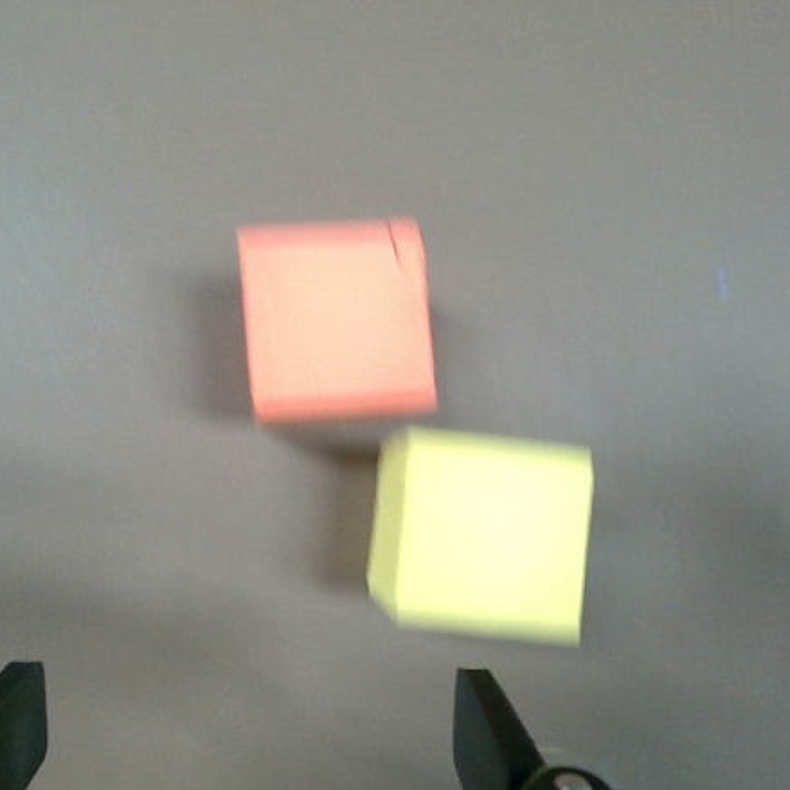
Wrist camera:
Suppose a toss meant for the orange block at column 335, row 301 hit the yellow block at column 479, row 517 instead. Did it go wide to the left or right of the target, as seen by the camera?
Right.
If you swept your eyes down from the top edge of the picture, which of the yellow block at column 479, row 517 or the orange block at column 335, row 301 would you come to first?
The orange block.
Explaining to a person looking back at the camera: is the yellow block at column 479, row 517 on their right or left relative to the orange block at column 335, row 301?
Left.
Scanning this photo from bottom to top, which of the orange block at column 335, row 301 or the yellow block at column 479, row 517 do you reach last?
The orange block.
